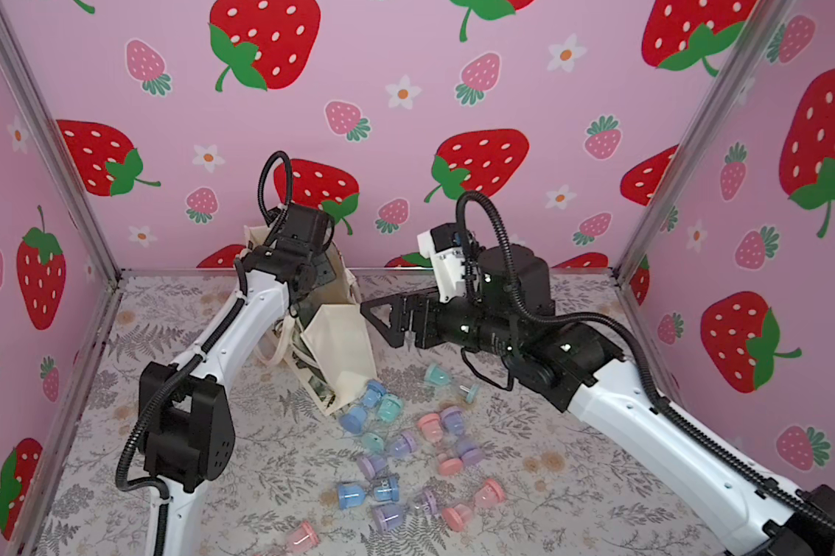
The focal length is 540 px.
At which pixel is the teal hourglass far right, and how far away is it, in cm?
(470, 395), 99.6 cm
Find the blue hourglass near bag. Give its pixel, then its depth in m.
(374, 392), 1.010 m
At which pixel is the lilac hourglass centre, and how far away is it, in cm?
(388, 517), 84.7 cm
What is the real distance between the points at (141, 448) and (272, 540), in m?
0.352
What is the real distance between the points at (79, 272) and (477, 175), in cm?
86.2
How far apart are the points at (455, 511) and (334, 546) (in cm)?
20.0
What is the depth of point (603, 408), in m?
0.501
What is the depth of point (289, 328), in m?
0.861
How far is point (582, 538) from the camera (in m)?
0.862
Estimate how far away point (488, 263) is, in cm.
56.0
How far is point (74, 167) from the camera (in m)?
1.052
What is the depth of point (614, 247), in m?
1.224
